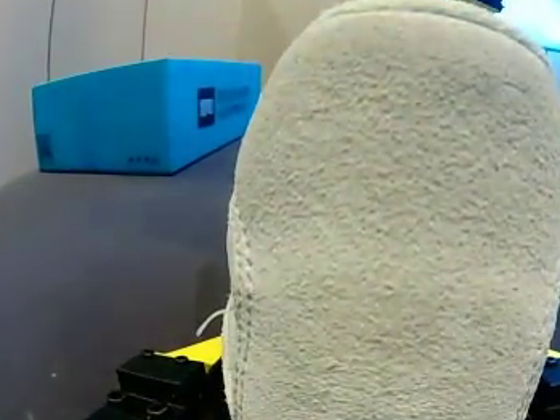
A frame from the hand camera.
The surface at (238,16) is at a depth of 2.439 m.
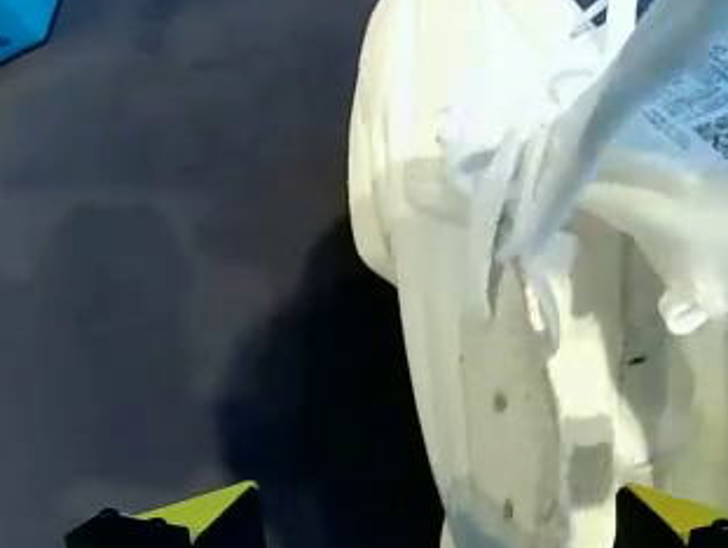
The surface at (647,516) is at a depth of 0.076 m.
